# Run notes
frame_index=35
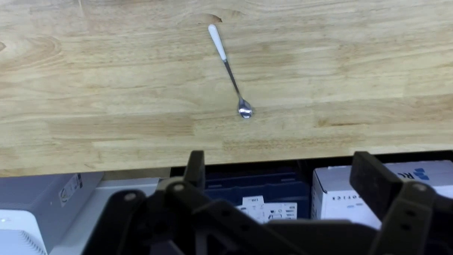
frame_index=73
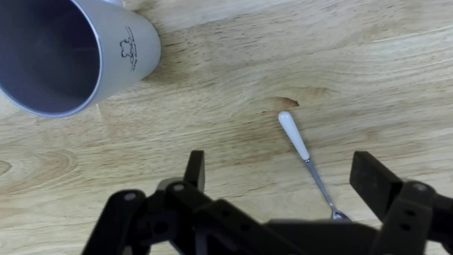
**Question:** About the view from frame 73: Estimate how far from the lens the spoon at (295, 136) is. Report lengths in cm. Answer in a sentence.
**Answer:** Judging by eye, the spoon at (295, 136) is 29.4 centimeters from the camera.

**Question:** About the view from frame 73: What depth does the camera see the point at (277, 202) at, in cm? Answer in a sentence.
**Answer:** Relative to the camera, the point at (277, 202) sits at a depth of 33.0 centimeters.

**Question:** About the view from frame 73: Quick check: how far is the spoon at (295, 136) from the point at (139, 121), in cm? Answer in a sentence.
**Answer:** Going straight from the spoon at (295, 136) to the point at (139, 121) covers 17.7 centimeters.

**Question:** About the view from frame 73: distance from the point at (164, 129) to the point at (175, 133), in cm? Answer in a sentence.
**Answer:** From the point at (164, 129) to the point at (175, 133) it is 1.3 centimeters.

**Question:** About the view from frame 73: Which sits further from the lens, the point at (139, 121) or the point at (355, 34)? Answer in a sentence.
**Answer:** Of the point at (355, 34) and the point at (139, 121), the one sitting further away is the point at (139, 121).

